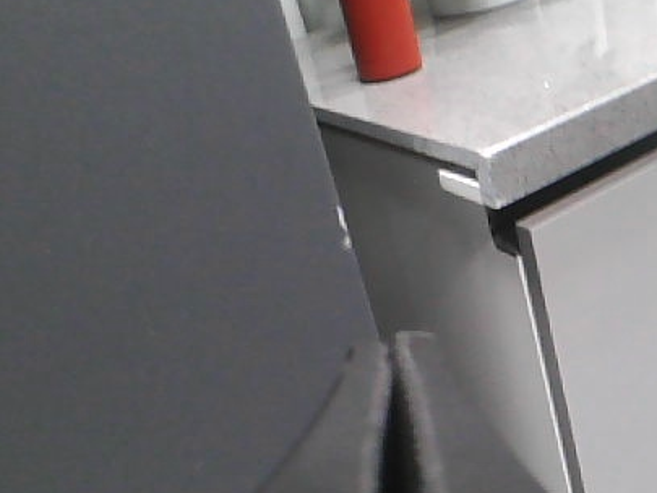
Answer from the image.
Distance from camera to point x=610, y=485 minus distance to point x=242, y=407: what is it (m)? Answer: 0.266
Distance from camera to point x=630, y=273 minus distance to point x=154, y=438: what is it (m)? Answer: 0.233
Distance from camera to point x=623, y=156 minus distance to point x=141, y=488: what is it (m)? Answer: 0.201
